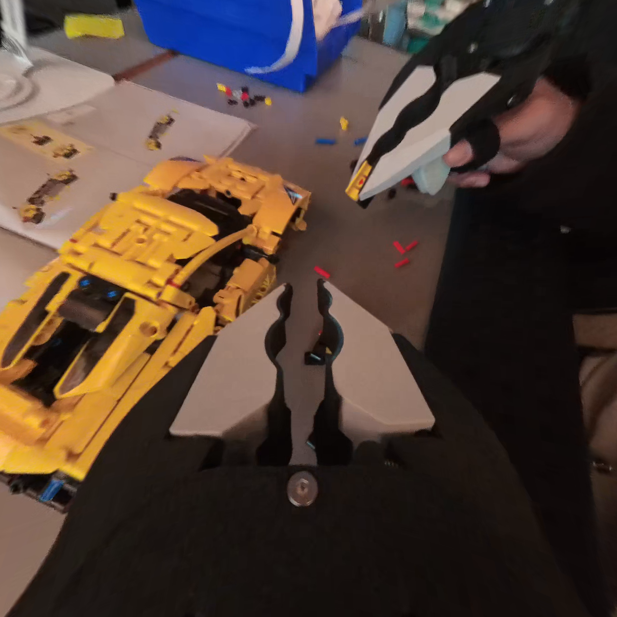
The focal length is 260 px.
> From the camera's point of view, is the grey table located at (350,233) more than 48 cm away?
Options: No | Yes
No
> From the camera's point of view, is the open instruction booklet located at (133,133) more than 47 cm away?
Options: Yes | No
No
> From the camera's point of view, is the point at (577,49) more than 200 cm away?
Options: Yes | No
No
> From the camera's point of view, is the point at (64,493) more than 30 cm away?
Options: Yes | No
No
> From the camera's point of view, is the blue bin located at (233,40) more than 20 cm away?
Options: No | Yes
Yes
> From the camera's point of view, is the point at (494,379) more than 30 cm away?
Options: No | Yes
No
